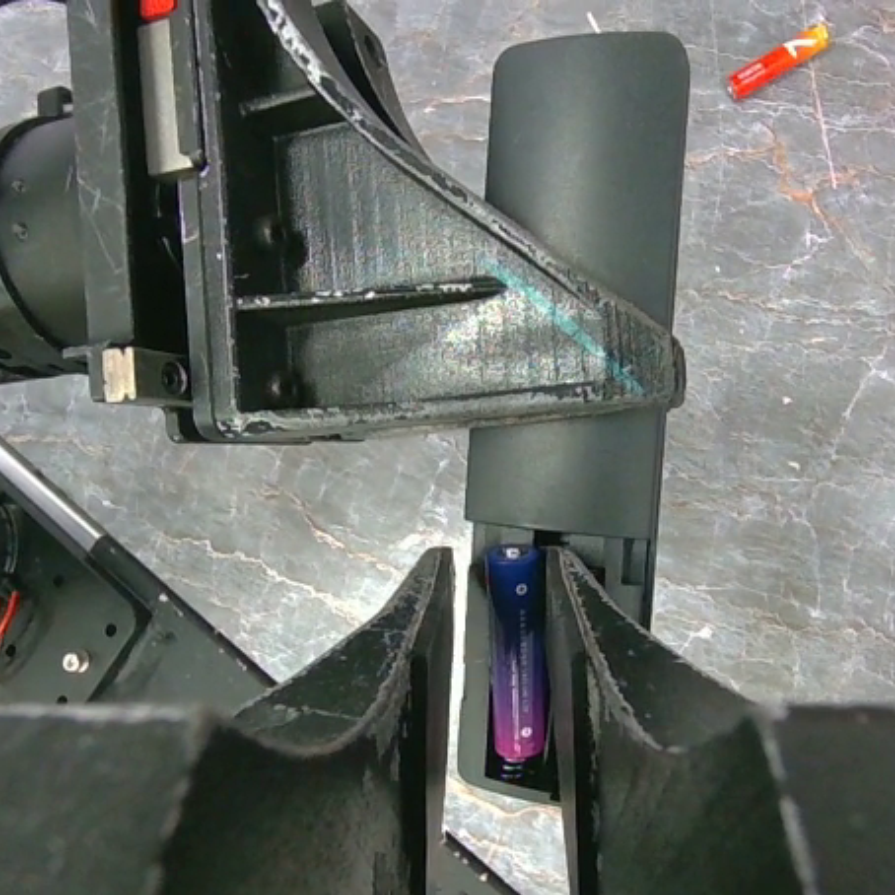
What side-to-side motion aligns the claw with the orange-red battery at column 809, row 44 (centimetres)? Something like 13.1 centimetres right.
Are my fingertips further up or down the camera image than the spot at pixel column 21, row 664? In the camera image, the fingertips appear further up.
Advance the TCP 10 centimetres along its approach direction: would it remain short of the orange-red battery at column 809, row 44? yes
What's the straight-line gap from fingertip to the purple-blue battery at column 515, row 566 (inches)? Looks like 0.2 inches.
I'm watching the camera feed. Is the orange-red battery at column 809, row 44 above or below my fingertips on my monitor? In the image, the orange-red battery at column 809, row 44 is above the fingertips.
